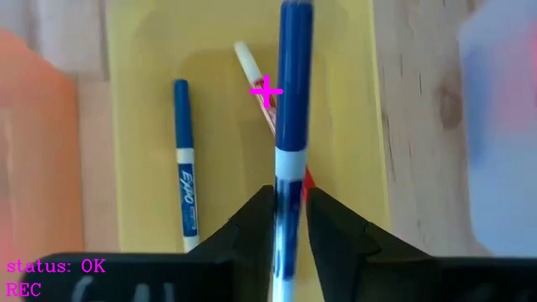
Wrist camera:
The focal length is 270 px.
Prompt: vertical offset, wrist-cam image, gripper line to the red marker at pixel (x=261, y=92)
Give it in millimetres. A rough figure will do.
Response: 32 mm up

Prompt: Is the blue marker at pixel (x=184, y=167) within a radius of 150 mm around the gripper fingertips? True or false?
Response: true

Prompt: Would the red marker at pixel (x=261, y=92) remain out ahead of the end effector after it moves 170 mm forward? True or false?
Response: false

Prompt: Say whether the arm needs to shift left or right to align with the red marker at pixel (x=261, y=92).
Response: left

